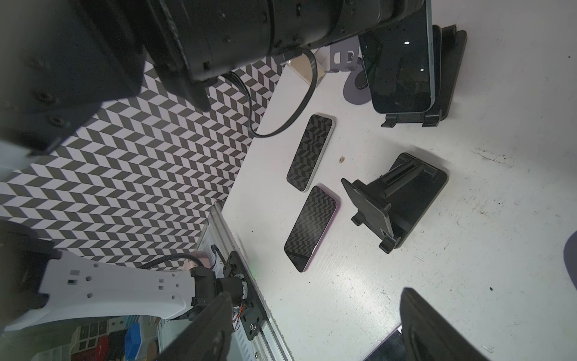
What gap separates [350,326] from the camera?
0.301m

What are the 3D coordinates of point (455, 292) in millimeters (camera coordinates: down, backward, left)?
(109, -230, -170)

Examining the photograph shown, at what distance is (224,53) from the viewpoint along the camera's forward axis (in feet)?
0.338

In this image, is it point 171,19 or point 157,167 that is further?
point 157,167

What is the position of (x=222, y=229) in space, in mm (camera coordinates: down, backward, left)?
(114, -606, 250)

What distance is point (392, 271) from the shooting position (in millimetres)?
277

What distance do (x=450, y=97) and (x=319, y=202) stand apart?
236 millimetres

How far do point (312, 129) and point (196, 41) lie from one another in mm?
335

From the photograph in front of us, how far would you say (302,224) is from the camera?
390 millimetres

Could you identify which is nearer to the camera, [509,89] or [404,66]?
[404,66]

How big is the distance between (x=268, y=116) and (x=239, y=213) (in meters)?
0.261

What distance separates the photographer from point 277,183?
47.2cm

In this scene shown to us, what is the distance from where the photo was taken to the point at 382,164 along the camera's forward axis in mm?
314

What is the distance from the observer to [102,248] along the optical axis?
545 mm

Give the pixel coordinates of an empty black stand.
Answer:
[393,200]

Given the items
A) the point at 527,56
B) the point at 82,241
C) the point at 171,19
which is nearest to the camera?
the point at 171,19

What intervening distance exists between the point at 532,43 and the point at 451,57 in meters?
0.074

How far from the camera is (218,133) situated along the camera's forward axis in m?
0.563
